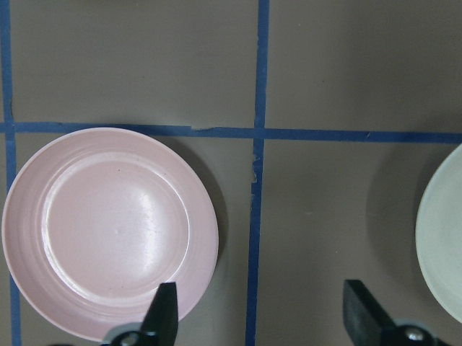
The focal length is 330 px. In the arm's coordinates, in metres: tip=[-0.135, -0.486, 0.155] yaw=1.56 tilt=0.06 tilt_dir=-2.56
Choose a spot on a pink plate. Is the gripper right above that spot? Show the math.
Pink plate: pixel (110, 219)
Going straight down, the gripper lands at: (252, 221)
Gap right in the image ≈ -0.140 m
Gap up in the image ≈ 0.004 m
Image right, in the arm's axes = (cos(yaw), sin(yaw)) = (cos(1.56), sin(1.56)) = (0.011, 1.000)
Image up, in the arm's axes = (-sin(yaw), cos(yaw)) = (-1.000, 0.011)
Move = gap right · image right + gap up · image up = -0.140 · (0.011, 1.000) + 0.004 · (-1.000, 0.011) = (-0.006, -0.140) m
New position = tip + move = (-0.135, -0.486) + (-0.006, -0.140) = (-0.141, -0.626) m
Length of the move = √((-0.006)² + (-0.140)²) = 0.140 m
Lined up (within 0.02 m)? 0.140 ≥ 0.02, so no
